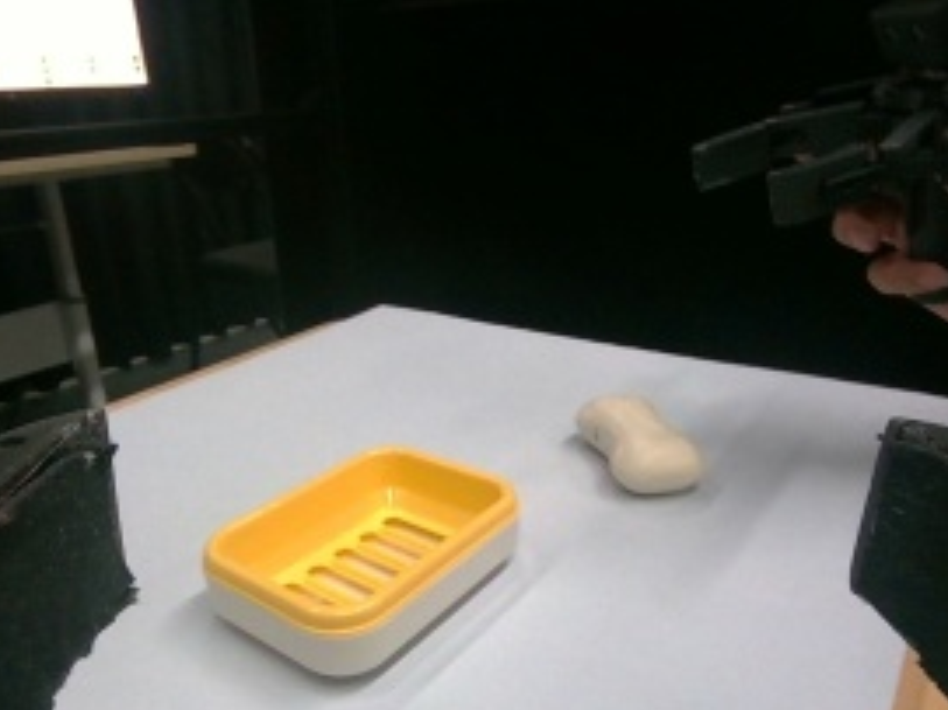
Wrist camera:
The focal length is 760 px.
1. How wide must the gripper open to fit around the yellow slotted soap dish? Answer in a sentence.
I'd put it at 13.4 centimeters.
2. Give the depth of the yellow slotted soap dish relative to the camera. Answer in a sentence.
I'd say 34.7 centimeters.
